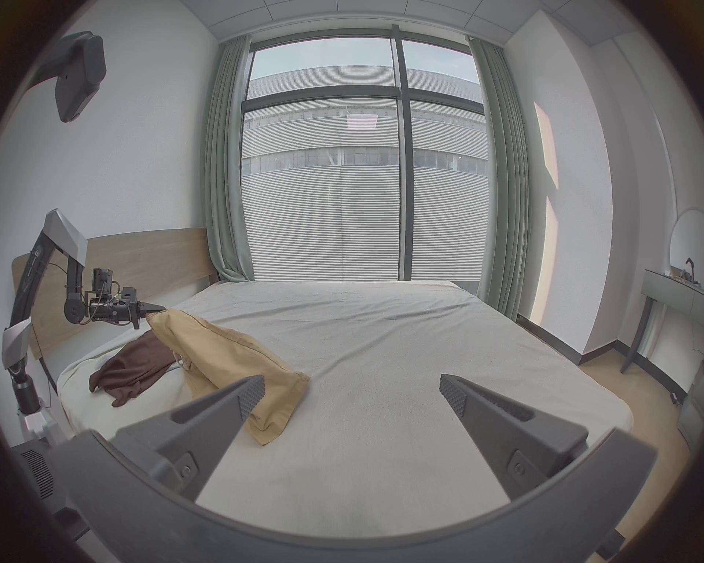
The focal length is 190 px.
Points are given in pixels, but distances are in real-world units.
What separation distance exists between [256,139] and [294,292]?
55.57 inches

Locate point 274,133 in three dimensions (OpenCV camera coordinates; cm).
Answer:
(-67.4, -128.6, 132.3)

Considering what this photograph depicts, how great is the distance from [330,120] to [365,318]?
162.3cm

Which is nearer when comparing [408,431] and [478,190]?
[408,431]

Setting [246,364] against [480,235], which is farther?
[480,235]

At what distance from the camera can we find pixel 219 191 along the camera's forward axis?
1223mm

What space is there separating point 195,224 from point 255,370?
149.7 centimetres

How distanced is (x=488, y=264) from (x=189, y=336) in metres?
1.835

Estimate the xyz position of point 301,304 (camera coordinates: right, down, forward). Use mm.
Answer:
(-274, 122, 1008)

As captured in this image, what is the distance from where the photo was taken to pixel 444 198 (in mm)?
1353

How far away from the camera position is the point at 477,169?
4.194 feet

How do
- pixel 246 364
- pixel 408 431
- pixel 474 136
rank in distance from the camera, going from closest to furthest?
pixel 408 431 < pixel 246 364 < pixel 474 136

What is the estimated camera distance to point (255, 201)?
1457 mm

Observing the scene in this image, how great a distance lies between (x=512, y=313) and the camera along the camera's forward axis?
139.4 centimetres

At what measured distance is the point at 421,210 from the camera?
1379 millimetres

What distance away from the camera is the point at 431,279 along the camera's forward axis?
58.81 inches

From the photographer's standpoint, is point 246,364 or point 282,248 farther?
point 282,248

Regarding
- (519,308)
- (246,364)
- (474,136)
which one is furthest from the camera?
(519,308)

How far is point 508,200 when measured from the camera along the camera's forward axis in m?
1.200

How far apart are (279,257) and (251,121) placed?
131.7 centimetres

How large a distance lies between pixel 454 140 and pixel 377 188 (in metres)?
0.807

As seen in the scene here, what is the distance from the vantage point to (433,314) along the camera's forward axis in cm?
87.0

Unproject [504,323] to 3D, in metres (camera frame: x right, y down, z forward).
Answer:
(0.718, 0.193, 0.730)
